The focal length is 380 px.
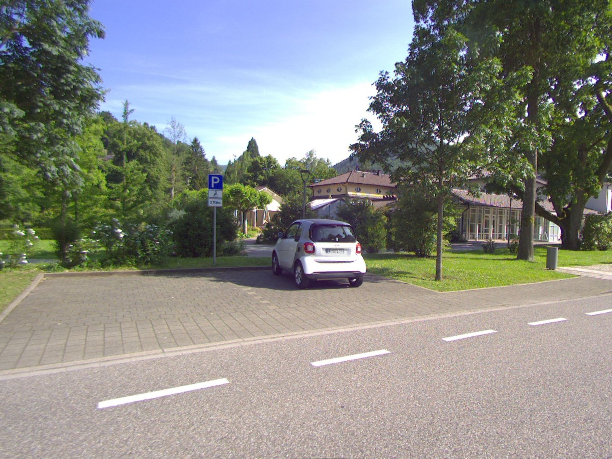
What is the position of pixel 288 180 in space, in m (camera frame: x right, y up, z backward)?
(-3.48, 9.66, -77.71)

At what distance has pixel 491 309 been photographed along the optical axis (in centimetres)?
711

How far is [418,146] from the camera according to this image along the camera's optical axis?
34.0 ft

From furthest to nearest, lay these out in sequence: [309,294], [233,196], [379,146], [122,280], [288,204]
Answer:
[233,196], [288,204], [379,146], [122,280], [309,294]

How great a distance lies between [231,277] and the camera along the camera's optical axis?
952 centimetres

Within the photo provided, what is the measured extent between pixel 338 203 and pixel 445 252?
14171mm

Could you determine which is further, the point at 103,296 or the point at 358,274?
the point at 358,274

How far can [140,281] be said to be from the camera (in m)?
8.61

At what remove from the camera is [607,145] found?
931 inches

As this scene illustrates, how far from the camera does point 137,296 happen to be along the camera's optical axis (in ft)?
23.9

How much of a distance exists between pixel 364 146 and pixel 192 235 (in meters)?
6.56

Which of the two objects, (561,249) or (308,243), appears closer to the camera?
(308,243)

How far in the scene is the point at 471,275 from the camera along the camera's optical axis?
10.7 metres

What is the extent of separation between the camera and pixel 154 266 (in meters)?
10.2

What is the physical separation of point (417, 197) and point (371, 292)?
25.3 feet

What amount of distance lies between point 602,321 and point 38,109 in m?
10.5

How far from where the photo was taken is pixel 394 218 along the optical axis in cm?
1606

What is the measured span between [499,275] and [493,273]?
0.24 meters

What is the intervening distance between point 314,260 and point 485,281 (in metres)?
5.05

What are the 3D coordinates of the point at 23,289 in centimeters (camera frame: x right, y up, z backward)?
(-529, -109, -745)

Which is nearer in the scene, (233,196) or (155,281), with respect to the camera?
(155,281)

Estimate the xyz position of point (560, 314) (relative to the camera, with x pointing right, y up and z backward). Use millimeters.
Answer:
(4708, -1507, -6642)

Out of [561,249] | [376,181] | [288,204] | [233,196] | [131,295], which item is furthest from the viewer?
[376,181]
